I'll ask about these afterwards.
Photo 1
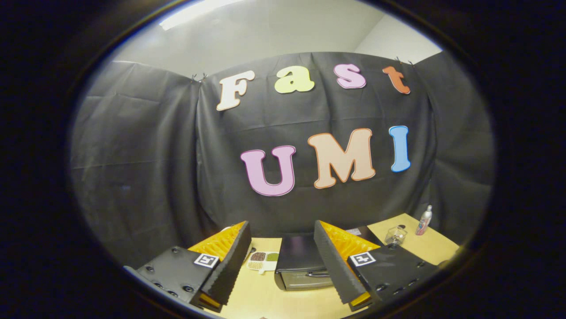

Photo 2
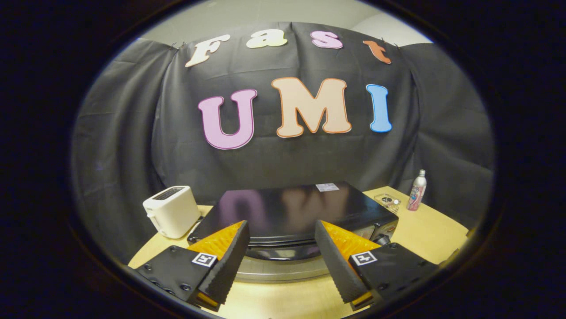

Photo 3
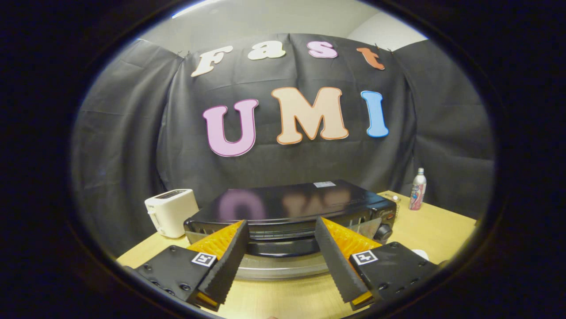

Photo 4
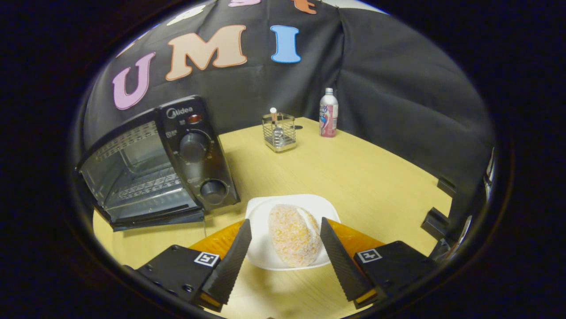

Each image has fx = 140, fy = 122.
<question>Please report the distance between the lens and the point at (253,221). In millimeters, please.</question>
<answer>around 193mm</answer>
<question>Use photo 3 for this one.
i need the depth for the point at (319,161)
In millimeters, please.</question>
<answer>around 650mm</answer>
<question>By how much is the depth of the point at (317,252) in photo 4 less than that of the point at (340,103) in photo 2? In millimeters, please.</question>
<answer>439mm</answer>
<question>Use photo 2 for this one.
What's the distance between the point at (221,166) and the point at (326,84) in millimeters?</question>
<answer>around 652mm</answer>
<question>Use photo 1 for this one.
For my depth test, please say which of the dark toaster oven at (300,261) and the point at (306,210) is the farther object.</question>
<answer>the point at (306,210)</answer>
